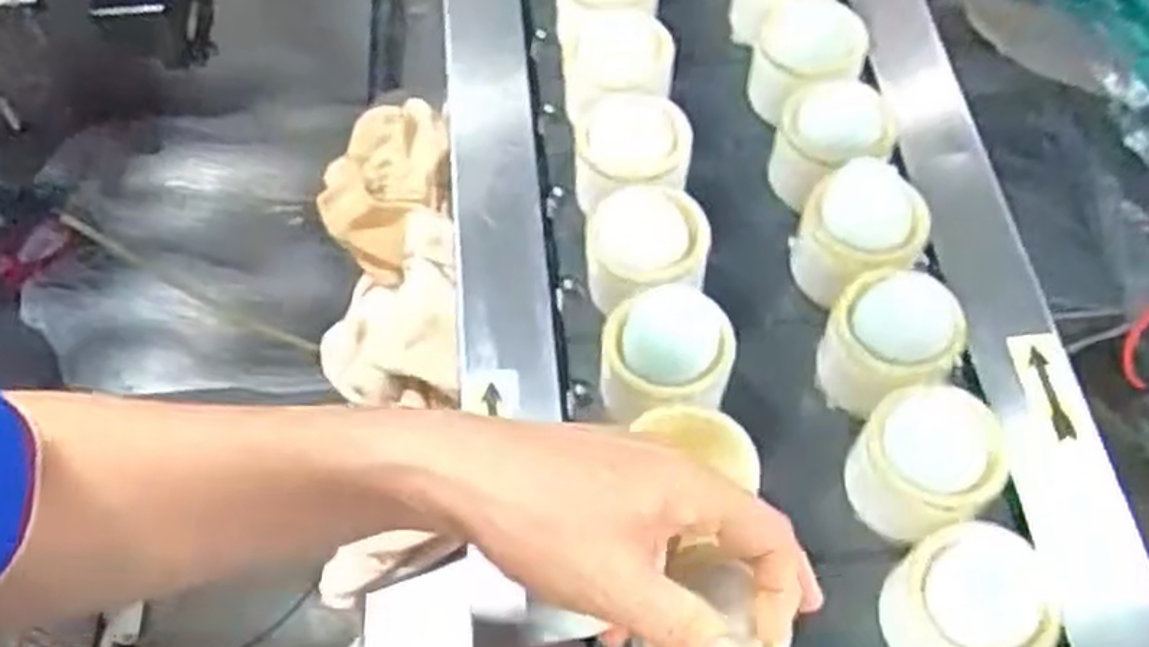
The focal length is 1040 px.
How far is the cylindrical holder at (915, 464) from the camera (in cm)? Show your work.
Edges: (844, 465), (1008, 466)
Physical size: about 7.3 cm
Size in pixels = sqrt((1008 - 844)^2 + (466 - 465)^2) = 164 px
Depth = focal length * physical size / size in pixels = 1040 * 7.3 / 164 = 46.3 cm
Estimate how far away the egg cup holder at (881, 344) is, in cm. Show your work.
Edges: (817, 347), (965, 347)
Physical size: about 7.1 cm
Size in pixels = 965 - 817 = 148 px
Depth = focal length * physical size / size in pixels = 1040 * 7.1 / 148 = 49.9 cm
